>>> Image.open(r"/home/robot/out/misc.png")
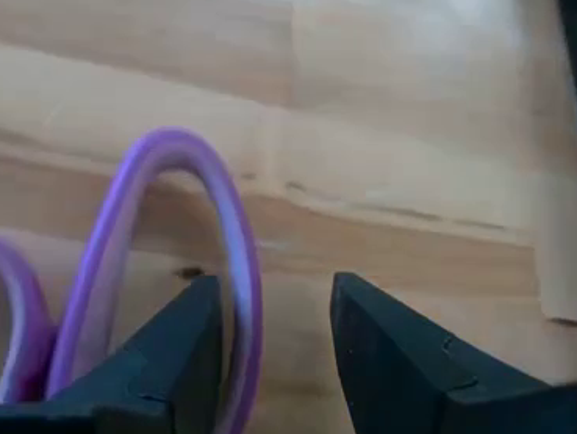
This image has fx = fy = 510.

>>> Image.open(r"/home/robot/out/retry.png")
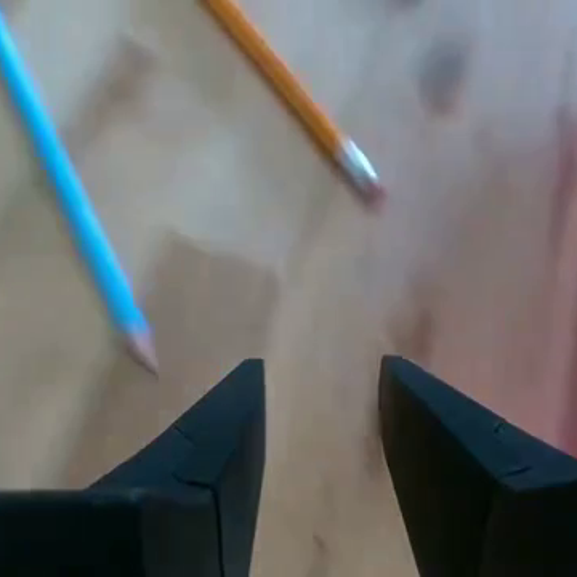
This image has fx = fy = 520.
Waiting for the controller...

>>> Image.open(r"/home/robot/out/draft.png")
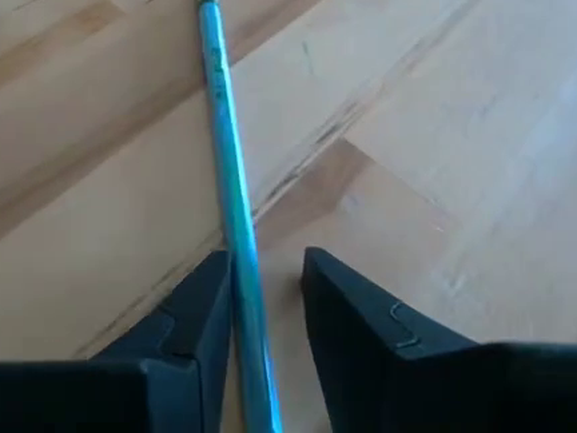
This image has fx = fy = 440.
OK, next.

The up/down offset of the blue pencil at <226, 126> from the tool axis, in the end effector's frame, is 2.9 centimetres up.
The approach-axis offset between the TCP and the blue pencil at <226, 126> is 3.5 centimetres.
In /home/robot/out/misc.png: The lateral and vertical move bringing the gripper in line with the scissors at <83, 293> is 3.8 centimetres left and 0.6 centimetres up.
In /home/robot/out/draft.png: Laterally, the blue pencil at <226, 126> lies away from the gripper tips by 1.0 centimetres left.
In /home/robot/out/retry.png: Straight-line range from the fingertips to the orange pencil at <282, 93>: 12.0 centimetres.
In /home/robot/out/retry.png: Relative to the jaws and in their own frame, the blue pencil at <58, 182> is 7.9 centimetres left, 3.0 centimetres up and 7.0 centimetres forward.
